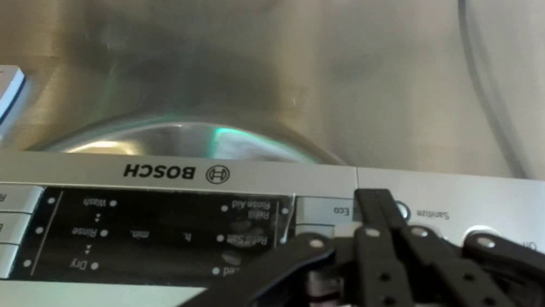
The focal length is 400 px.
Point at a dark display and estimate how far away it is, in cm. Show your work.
Location: (132, 237)
Endpoints: (150, 284), (153, 191)
Size in the image = √((153 − 150)² + (284 − 191)²) = 93 px
Actual size ≈ 4.4 cm
Distance from the camera = focal length × actual size ÷ size in the image = 400 × 4.4 ÷ 93 = 18.9 cm
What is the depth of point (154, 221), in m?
0.184
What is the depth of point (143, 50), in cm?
29.2
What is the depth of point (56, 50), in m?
0.285
